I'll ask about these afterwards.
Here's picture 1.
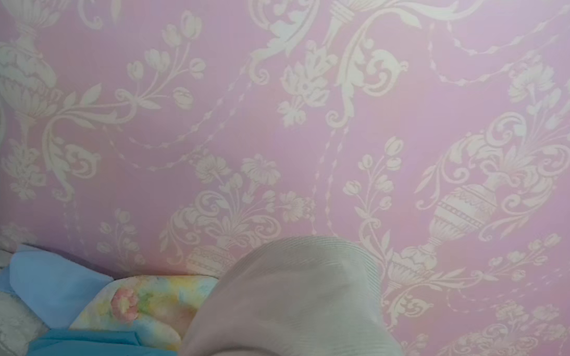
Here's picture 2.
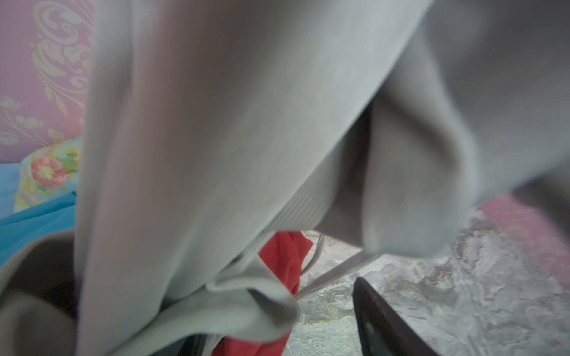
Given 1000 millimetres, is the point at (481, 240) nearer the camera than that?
Yes.
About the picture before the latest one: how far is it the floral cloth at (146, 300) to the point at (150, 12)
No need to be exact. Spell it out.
Three hundred forty-nine millimetres.
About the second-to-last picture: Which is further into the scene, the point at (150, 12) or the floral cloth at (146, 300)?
The floral cloth at (146, 300).
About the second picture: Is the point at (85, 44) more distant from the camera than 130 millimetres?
Yes.
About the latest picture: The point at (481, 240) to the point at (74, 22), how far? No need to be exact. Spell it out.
Eight hundred eighty-four millimetres.
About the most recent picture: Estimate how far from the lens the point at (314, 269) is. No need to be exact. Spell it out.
Three hundred fifty-four millimetres.
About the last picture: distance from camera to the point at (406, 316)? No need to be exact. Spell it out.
Three hundred forty-one millimetres.
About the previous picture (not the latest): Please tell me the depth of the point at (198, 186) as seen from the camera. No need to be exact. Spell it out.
Four hundred ninety-three millimetres.
